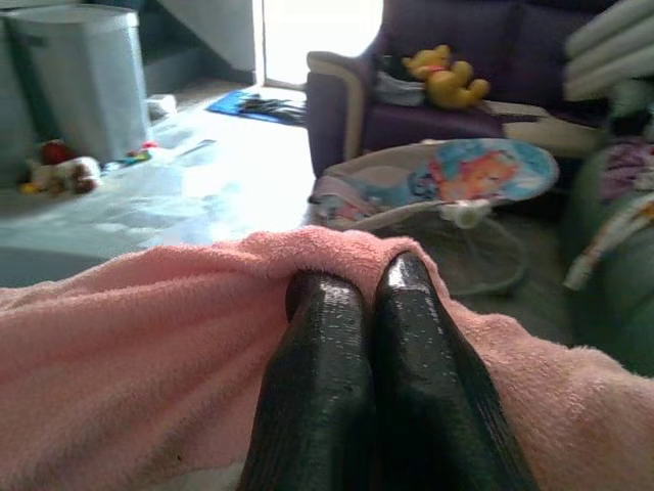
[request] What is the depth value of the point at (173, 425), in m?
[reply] 0.092 metres
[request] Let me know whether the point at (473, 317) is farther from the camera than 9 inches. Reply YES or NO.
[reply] NO
